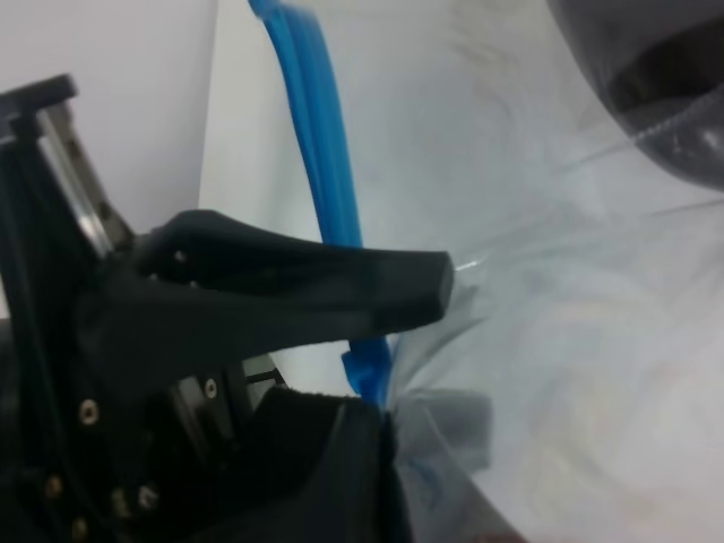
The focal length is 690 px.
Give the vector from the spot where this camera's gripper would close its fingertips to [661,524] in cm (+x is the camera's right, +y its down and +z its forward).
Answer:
(11.9, 7.3, 16.4)

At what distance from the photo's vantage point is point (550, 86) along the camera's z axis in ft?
1.07

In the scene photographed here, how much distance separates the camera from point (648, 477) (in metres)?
0.29

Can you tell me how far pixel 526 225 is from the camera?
34.2 centimetres

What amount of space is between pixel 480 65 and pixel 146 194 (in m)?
0.68

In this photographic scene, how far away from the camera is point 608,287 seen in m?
0.30

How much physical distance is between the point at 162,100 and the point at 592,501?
71.5 cm

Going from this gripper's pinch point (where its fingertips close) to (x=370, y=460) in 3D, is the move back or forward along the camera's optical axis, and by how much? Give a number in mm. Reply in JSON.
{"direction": "back", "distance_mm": 25}

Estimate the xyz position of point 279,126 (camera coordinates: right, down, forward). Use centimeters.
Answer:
(-7.4, -12.7, 59.9)

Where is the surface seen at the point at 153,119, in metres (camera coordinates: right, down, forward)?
(-0.264, -0.191, 0.864)

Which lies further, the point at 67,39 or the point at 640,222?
the point at 67,39

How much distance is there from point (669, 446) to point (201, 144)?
2.468ft

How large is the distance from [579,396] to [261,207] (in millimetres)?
404

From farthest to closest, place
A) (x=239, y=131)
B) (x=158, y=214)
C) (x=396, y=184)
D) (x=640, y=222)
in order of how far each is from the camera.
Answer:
(x=158, y=214) → (x=239, y=131) → (x=396, y=184) → (x=640, y=222)

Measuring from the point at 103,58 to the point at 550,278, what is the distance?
65.0cm

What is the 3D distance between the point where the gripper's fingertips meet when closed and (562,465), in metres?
0.23

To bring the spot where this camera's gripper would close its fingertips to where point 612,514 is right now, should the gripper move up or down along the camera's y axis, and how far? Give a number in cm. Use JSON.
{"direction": "down", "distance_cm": 7.6}

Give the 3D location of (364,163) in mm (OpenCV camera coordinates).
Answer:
(0, -74, 465)

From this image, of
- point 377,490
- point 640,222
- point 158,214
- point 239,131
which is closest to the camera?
point 377,490

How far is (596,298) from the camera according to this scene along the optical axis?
0.31 meters

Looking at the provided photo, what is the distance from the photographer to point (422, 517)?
0.271 feet

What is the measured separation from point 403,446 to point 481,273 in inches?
10.91

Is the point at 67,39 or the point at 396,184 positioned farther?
the point at 67,39

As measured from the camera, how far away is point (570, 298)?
0.32 m

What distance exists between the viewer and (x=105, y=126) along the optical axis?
33.44 inches

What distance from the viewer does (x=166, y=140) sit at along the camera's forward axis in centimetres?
89.1
